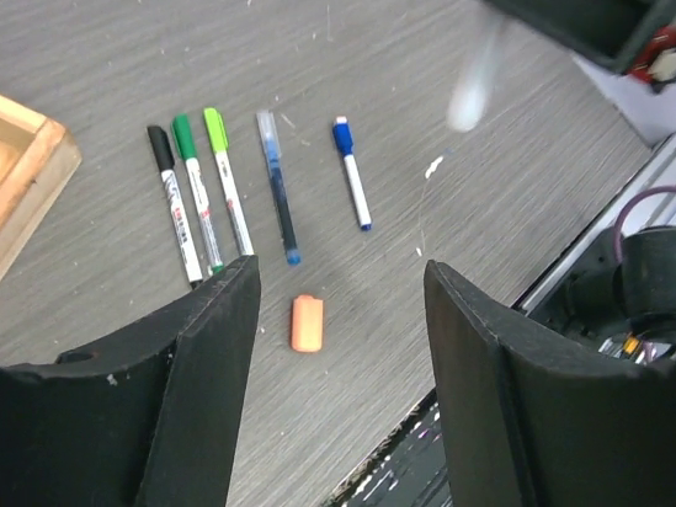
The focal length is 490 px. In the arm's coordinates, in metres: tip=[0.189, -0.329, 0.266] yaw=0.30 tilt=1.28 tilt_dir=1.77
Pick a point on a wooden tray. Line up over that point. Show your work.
Wooden tray: pixel (11, 180)
Going straight down, the gripper lands at: (238, 351)
Error right in the image ≈ -0.160 m
Error up in the image ≈ 0.095 m
Image right, in the arm's axes = (cos(yaw), sin(yaw)) = (cos(0.30), sin(0.30)) = (0.955, 0.296)
Image up, in the arm's axes = (-sin(yaw), cos(yaw)) = (-0.296, 0.955)
Move = error right × image right + error up × image up = -0.160 × (0.955, 0.296) + 0.095 × (-0.296, 0.955) = (-0.181, 0.043) m
Goal = tip + move = (0.189, -0.329) + (-0.181, 0.043) = (0.008, -0.286) m
Distance to move = √((-0.181)² + 0.043²) = 0.186 m
Already lined up (within 0.02 m)? 0.186 ≥ 0.02, so no
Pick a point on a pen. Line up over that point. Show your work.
Pen: pixel (214, 124)
Going straight down, the gripper lands at: (238, 351)
Error right in the image ≈ -0.038 m
Error up in the image ≈ 0.185 m
Image right, in the arm's axes = (cos(yaw), sin(yaw)) = (cos(0.30), sin(0.30)) = (0.955, 0.296)
Image up, in the arm's axes = (-sin(yaw), cos(yaw)) = (-0.296, 0.955)
Move = error right × image right + error up × image up = -0.038 × (0.955, 0.296) + 0.185 × (-0.296, 0.955) = (-0.091, 0.165) m
Goal = tip + move = (0.189, -0.329) + (-0.091, 0.165) = (0.098, -0.164) m
Distance to move = √((-0.091)² + 0.165²) = 0.188 m
Already lined up (within 0.02 m)? 0.188 ≥ 0.02, so no
